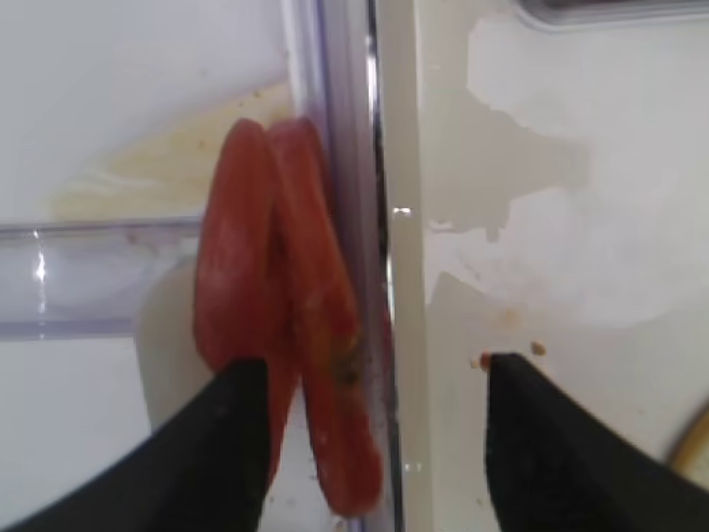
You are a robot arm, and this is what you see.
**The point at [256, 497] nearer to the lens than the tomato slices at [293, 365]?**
Yes.

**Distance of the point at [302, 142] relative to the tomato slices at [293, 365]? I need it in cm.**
5 centimeters.

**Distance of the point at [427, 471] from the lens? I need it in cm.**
21 centimeters.

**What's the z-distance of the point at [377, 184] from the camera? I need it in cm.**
18 centimeters.

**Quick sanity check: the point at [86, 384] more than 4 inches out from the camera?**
Yes.

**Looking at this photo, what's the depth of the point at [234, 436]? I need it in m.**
0.10 meters.

